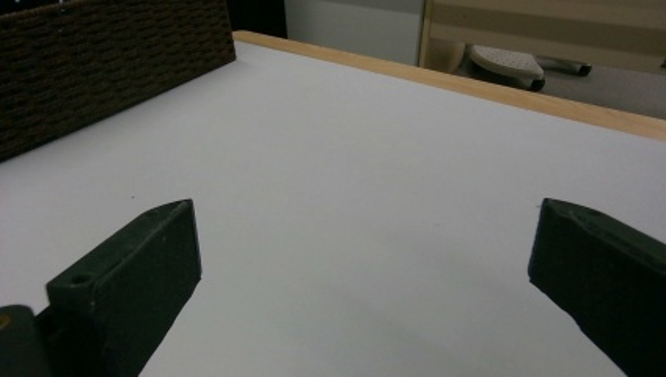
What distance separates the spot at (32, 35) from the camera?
approximately 0.337 meters
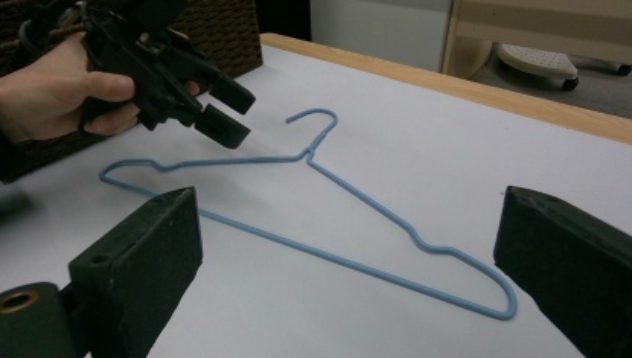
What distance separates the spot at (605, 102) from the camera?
approximately 1.416 meters
